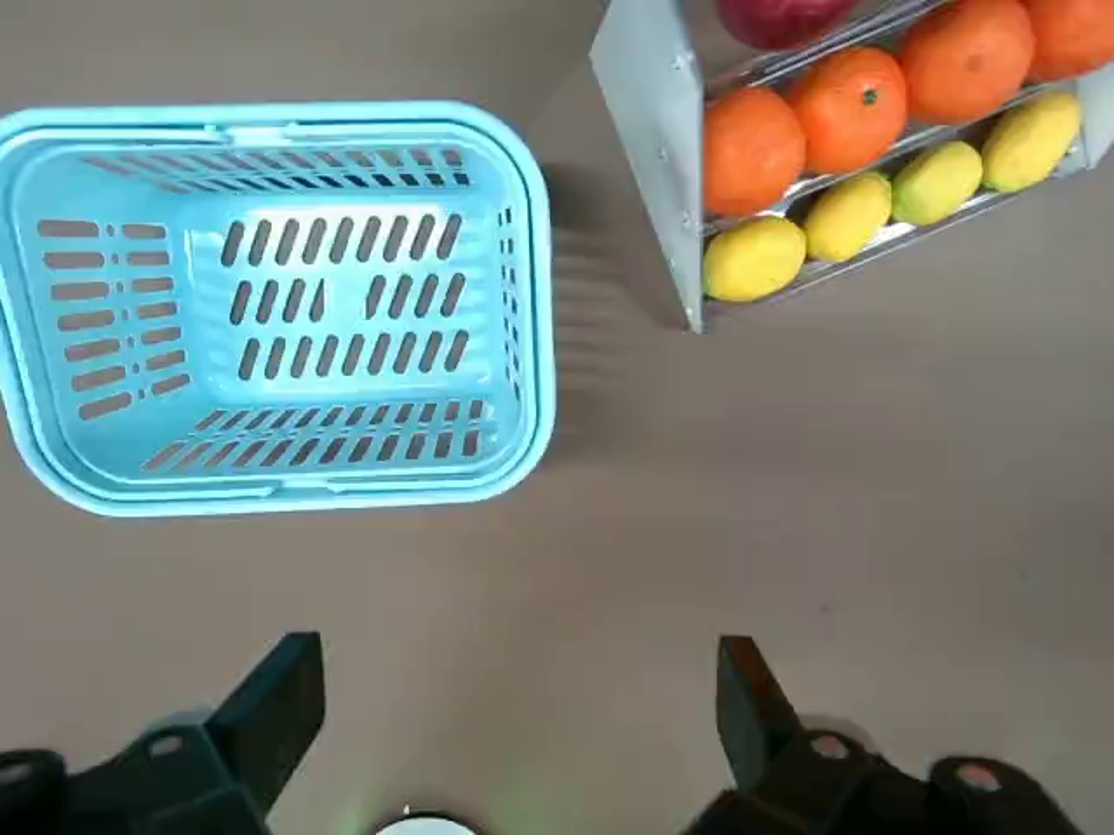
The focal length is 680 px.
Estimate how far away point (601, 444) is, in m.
0.61
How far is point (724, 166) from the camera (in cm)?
39.8
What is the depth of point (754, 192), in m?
0.41
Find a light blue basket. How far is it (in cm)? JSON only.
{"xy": [275, 305], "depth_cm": 55.9}
